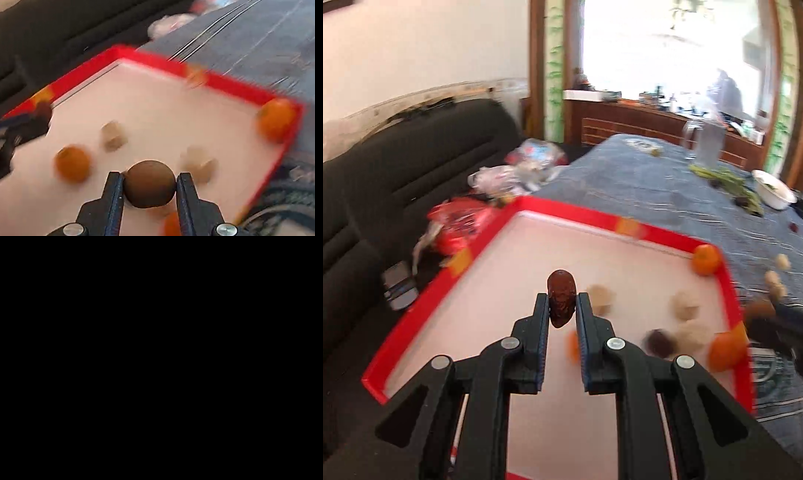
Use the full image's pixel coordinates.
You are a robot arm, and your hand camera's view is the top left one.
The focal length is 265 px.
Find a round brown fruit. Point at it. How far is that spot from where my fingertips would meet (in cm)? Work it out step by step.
Where the fingertips would meet: at (151, 184), depth ≈ 12.9 cm
Round brown fruit: at (151, 184), depth ≈ 11.2 cm
Ahead = object depth − fingertip depth = 11.2 − 12.9 = -1.7 cm
Right of the fingertips ≈ 0.0 cm
Down from the fingertips ≈ -0.5 cm
Straight-line distance = √(ahead² + right² + down²) = √((-1.7)² + 0.0² + (-0.5)²) = 1.8 cm
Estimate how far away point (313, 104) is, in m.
0.229
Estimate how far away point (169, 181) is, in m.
0.115
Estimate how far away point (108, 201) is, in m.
0.095
